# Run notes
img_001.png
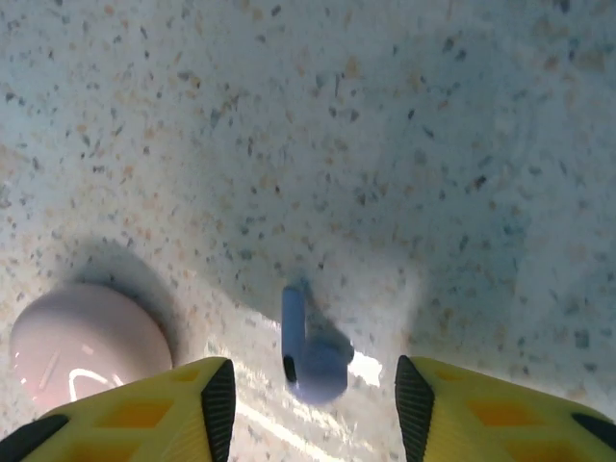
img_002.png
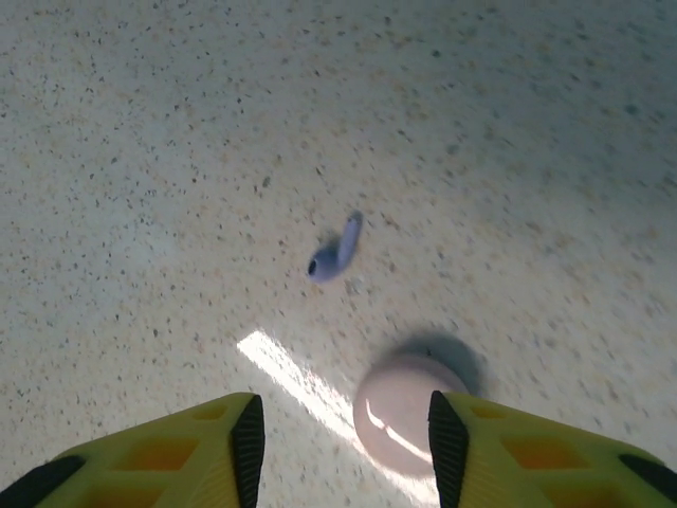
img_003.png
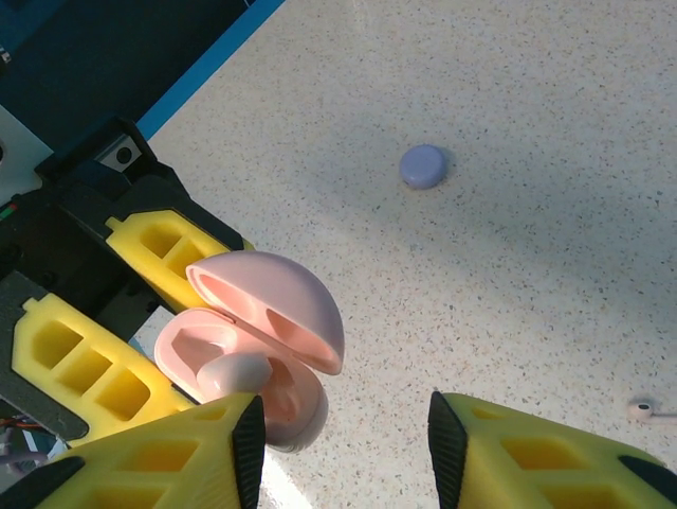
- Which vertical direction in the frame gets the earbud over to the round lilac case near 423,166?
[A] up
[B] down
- A
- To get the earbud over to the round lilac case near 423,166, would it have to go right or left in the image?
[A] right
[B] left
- A
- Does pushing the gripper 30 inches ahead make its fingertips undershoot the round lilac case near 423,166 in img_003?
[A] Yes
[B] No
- B
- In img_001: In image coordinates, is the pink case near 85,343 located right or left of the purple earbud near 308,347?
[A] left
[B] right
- A
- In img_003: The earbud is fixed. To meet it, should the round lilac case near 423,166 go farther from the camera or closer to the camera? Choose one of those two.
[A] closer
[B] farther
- A
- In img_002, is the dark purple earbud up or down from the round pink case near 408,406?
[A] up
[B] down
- A
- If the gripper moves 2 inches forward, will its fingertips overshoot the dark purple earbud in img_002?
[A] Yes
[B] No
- B
